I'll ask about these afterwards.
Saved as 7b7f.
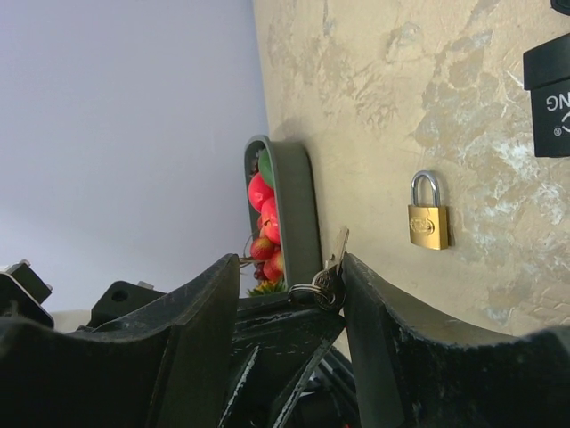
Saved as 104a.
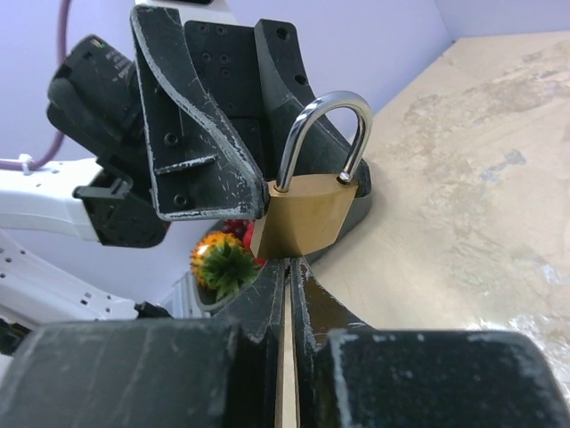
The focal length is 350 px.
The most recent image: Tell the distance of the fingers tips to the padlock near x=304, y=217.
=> approx. 0.034 metres
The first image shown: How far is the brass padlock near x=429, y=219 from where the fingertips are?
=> approx. 0.149 metres
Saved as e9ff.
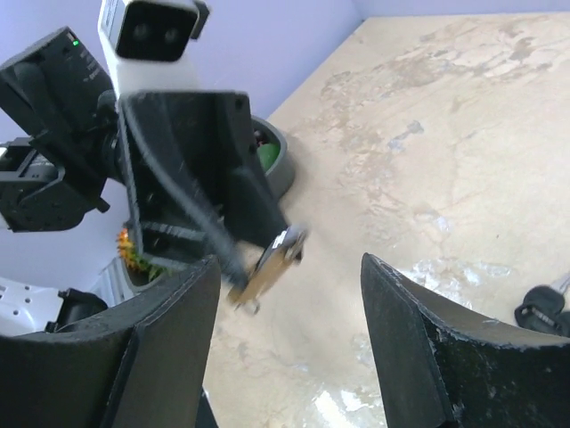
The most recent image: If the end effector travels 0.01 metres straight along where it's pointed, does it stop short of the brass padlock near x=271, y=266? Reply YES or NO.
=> YES
